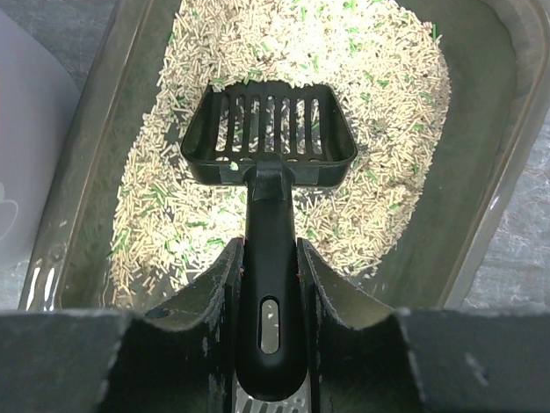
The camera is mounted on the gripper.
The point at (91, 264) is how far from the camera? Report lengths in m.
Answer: 0.255 meters
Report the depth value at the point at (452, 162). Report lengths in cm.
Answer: 25.9 centimeters
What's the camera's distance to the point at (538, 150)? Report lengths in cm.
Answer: 29.5 centimeters
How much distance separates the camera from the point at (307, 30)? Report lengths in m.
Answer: 0.254 meters
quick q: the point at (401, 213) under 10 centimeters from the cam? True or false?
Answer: false
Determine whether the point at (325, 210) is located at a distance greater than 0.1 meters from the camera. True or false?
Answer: true
